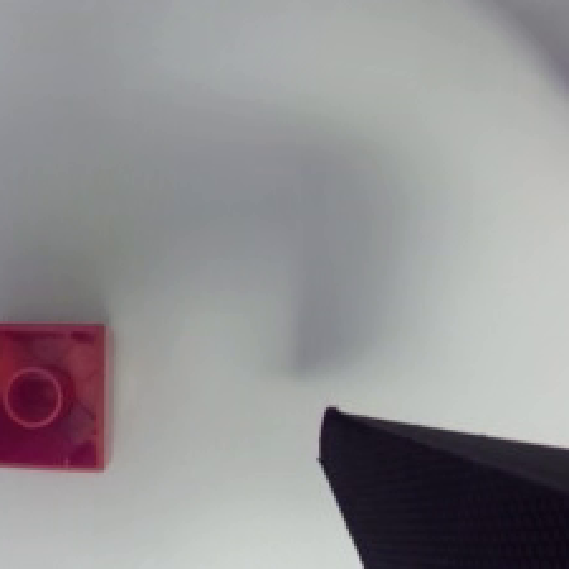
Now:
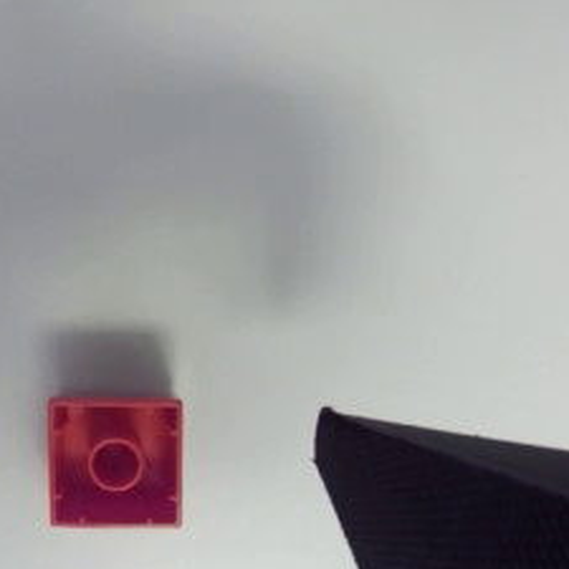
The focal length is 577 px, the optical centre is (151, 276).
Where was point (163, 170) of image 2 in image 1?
[62, 97]
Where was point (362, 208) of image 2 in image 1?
[281, 115]
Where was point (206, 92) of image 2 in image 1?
[106, 19]
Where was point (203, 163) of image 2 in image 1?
[103, 85]
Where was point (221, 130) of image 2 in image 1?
[121, 52]
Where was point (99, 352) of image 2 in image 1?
[0, 283]
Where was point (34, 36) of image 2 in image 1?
out of view
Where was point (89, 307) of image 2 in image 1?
out of view
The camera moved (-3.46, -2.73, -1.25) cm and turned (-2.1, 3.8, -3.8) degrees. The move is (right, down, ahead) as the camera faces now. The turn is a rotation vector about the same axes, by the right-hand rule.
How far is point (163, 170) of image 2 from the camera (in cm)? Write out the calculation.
Match in image 1: (62, 97)
Lens distortion: too large to triangulate
Depth by eye ≈ 16.2 cm
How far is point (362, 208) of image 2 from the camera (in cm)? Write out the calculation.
Match in image 1: (281, 115)
Lens distortion: too large to triangulate
Depth by eye ≈ 16.3 cm
